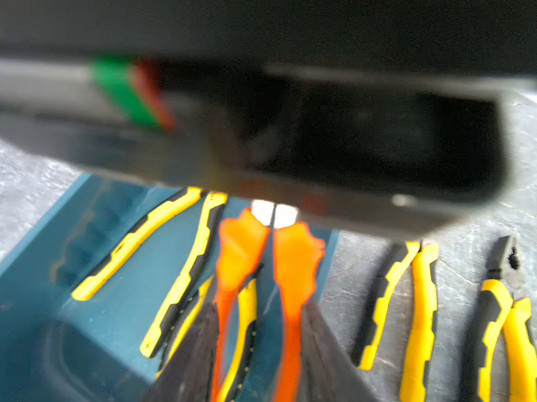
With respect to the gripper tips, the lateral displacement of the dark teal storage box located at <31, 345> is 14.5 centimeters to the left.
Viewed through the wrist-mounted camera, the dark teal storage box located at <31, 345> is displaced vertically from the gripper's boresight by 7.4 centimeters down.
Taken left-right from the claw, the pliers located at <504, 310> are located 20.8 centimeters to the right.
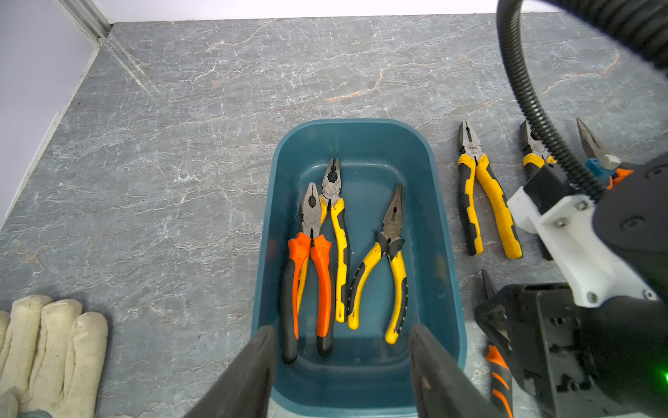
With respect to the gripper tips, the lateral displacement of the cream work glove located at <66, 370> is 26.1 centimeters to the left.
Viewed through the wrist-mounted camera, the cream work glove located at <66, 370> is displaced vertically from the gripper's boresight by 14.6 centimeters down.
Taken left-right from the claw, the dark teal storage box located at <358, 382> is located 1.9 centimeters to the right.
